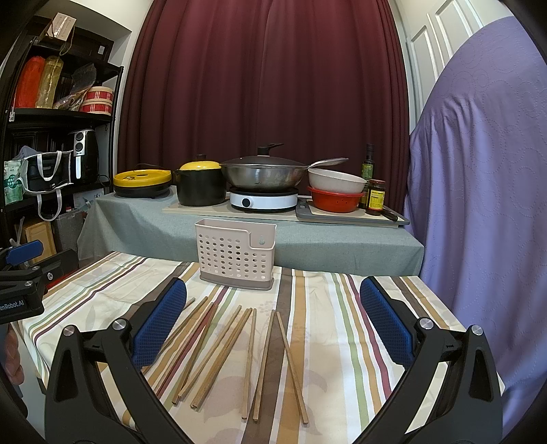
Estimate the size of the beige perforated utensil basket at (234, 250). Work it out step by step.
True span: about 15.9 cm
Edge pixels: (232, 286), (236, 220)
Span in the image = sqrt((236 - 232)^2 + (286 - 220)^2) = 66 px
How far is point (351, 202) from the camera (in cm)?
69.6
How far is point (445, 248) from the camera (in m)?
0.53
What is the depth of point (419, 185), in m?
0.75
